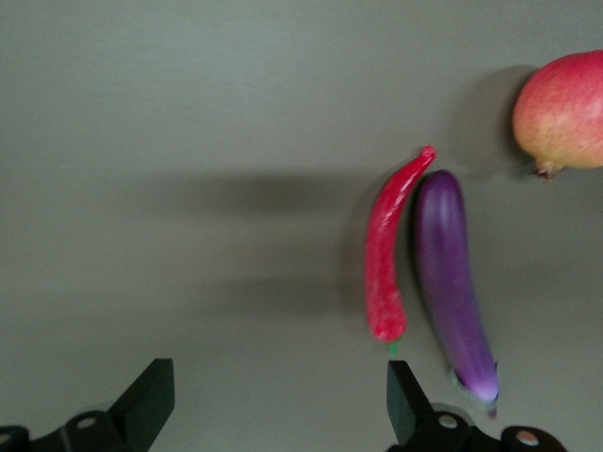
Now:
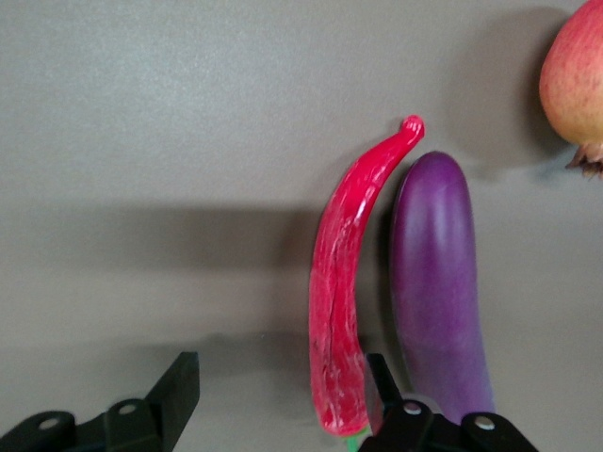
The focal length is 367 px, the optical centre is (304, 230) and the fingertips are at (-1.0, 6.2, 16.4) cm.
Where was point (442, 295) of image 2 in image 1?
[446, 256]
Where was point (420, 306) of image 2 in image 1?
[433, 263]
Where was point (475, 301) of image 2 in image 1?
[467, 259]
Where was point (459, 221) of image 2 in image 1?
[456, 214]
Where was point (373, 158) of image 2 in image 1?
[402, 175]
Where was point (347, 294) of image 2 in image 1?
[388, 257]
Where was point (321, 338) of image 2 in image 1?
[373, 283]
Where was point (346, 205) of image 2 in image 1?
[386, 205]
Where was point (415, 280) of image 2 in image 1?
[429, 248]
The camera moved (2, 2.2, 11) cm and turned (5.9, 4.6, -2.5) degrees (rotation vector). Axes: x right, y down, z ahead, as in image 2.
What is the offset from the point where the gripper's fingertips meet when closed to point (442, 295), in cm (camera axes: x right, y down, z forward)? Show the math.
Same point in image 1: (446, 256)
Lens distortion: small
Without the rotation = (446, 256) rotated by (-5.9, -4.6, 2.5) degrees = (413, 299)
Shift in x = 413 - 442 = -29 px
Pixels from centre = 413 - 304 = 109 px
Depth = (focal length · move right - pixels from centre · move ahead) / shift = (367 · 2 - 109 · 11) / (-29) = (734 - 1199) / (-29) = -465 / (-29) = 16.0 cm
Right of the camera = (x - centre x) · depth / focal length = (442 - 304) · 16.0 / 367 = 6.0 cm
Down from the camera = (y - centre y) · depth / focal length = (295 - 230) · 16.0 / 367 = 2.8 cm
Offset = (right, down, depth) - fingertips = (6.0, 2.8, 16.0) - (-1.0, 6.2, 16.4) = (7.0, -3.4, -0.4) cm
Between the fingers? no
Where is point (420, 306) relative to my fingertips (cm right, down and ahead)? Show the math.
Same point in image 1: (433, 263)
Lens distortion: small
Without the rotation = (433, 263) rotated by (-5.9, -4.6, 2.5) degrees = (400, 305)
Shift in x = 400 - 420 = -20 px
Pixels from centre = 400 - 304 = 96 px
Depth = (focal length · move right - pixels from centre · move ahead) / shift = (367 · 2 - 96 · 11) / (-20) = (734 - 1056) / (-20) = -322 / (-20) = 16.1 cm
Right of the camera = (x - centre x) · depth / focal length = (420 - 304) · 16.1 / 367 = 5.1 cm
Down from the camera = (y - centre y) · depth / focal length = (306 - 230) · 16.1 / 367 = 3.3 cm
Offset = (right, down, depth) - fingertips = (5.1, 3.3, 16.1) - (-1.0, 6.2, 16.4) = (6.1, -2.9, -0.3) cm
Between the fingers? no
